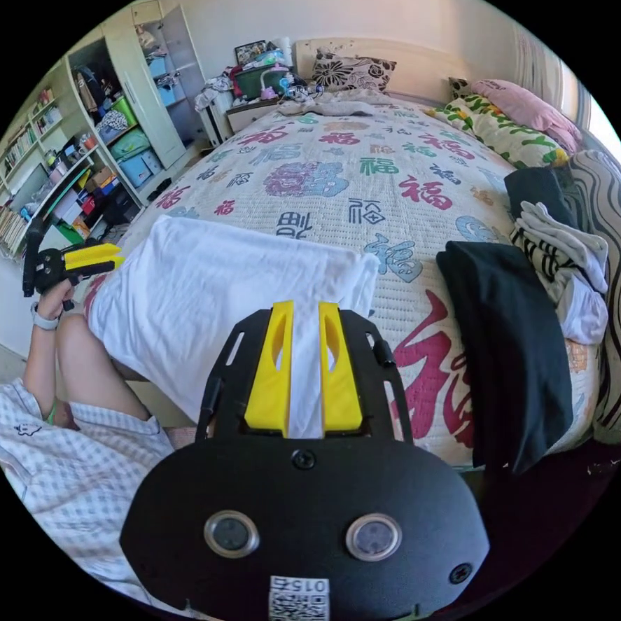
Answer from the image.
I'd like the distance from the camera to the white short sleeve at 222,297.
24 centimeters
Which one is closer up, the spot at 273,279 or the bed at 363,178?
the spot at 273,279
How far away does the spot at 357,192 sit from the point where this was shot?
32 centimeters
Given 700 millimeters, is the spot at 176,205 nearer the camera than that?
yes
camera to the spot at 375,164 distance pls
36 centimeters
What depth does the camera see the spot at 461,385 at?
17 centimeters
